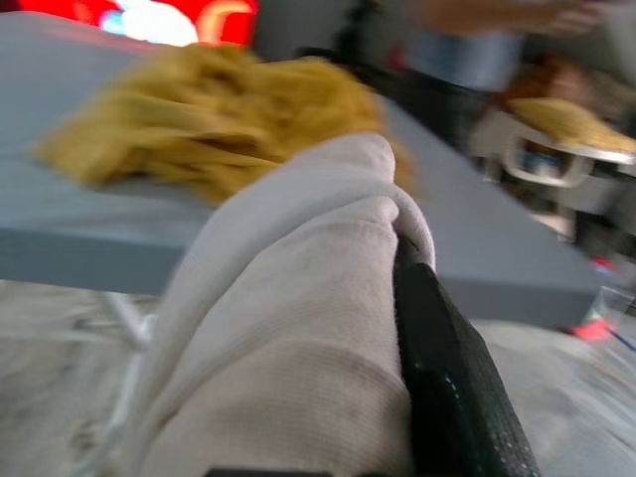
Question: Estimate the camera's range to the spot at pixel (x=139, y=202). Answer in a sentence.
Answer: It's roughly 280 millimeters from the lens.

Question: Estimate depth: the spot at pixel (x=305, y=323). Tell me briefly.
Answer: Looks like 58 millimeters.

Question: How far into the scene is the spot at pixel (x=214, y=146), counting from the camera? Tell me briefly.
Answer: About 317 millimeters.

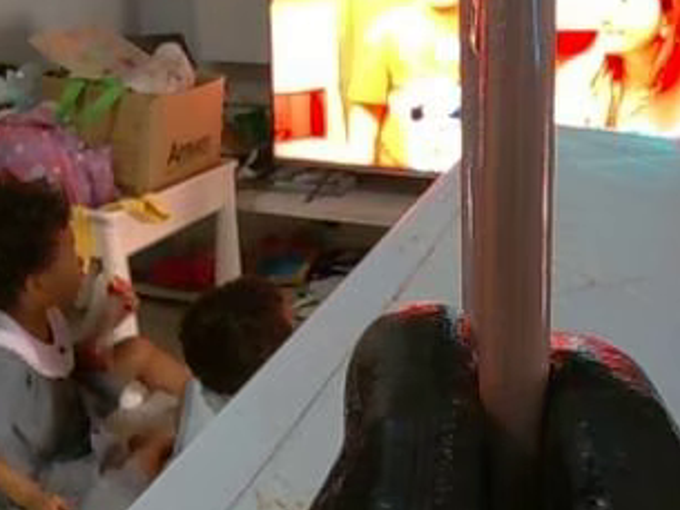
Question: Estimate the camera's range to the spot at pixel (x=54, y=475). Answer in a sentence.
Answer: It's roughly 1452 millimeters from the lens.

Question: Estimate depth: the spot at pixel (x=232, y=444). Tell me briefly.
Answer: Looks like 315 millimeters.

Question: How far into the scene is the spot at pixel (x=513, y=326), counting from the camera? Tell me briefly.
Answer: About 76 millimeters.

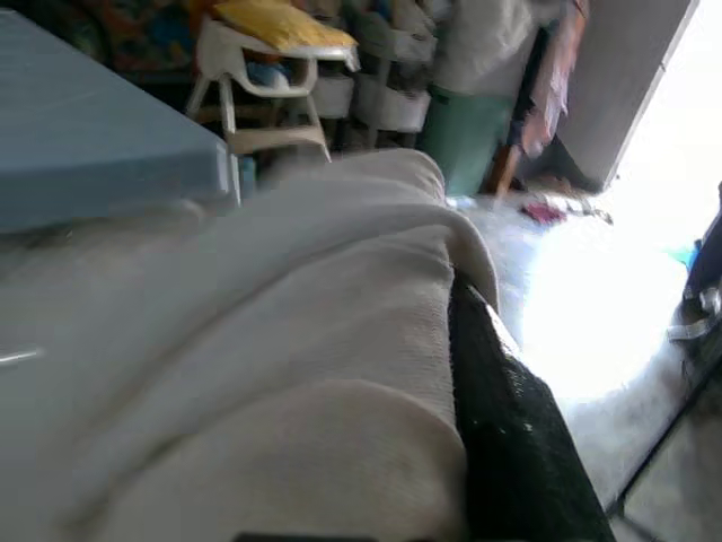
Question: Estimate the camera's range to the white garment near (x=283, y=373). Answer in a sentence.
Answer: It's roughly 65 millimeters from the lens.

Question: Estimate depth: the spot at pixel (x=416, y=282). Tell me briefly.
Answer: Looks like 78 millimeters.

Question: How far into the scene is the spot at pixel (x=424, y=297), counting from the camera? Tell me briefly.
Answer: About 74 millimeters.

